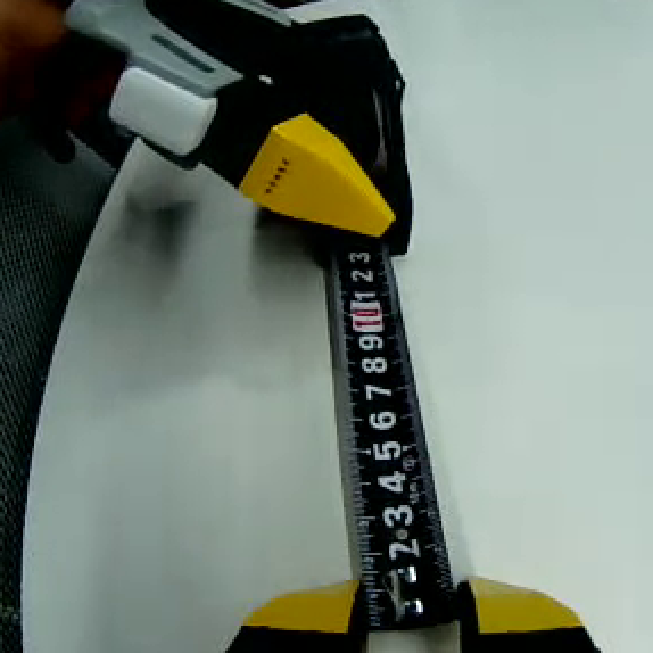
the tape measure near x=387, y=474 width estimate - 25mm
